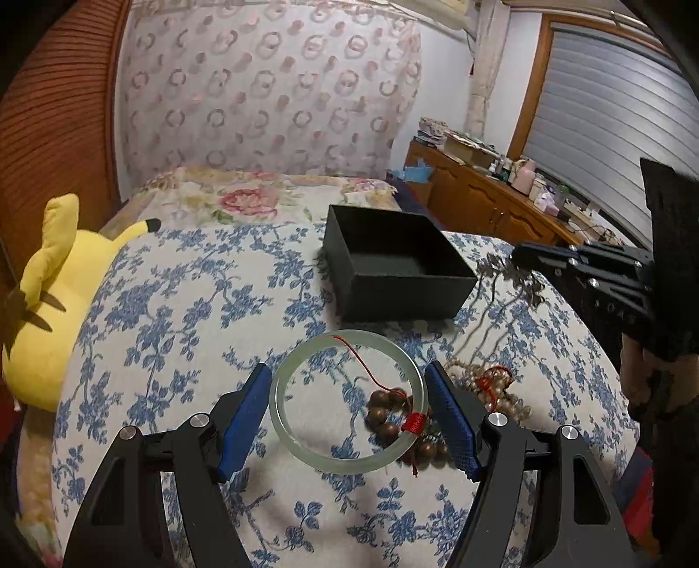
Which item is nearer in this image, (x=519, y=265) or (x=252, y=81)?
(x=519, y=265)

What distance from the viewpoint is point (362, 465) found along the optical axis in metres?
0.093

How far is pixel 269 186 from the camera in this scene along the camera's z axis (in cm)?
115.9

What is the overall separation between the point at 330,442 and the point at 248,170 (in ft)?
6.933

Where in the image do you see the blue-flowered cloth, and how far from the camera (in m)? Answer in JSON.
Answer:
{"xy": [184, 314], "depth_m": 0.208}

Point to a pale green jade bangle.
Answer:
(347, 463)

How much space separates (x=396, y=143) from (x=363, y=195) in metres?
1.182

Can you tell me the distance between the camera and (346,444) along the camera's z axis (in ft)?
0.528

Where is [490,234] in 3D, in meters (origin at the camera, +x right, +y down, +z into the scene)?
(0.858, -0.384, 1.448)

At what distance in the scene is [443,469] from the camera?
0.509ft

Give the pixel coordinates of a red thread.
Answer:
(414, 423)

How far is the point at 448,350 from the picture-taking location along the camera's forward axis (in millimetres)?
241

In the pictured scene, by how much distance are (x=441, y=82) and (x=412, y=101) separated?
37.2 cm

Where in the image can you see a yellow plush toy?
(53, 301)

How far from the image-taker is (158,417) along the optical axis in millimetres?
138

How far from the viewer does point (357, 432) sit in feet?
0.554

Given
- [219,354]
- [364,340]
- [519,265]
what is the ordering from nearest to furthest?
[364,340] → [519,265] → [219,354]

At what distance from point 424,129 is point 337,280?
230.4 centimetres

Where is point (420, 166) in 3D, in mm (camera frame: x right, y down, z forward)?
(584, -1069, 1961)

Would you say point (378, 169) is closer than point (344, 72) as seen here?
No

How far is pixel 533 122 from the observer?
132.5 cm
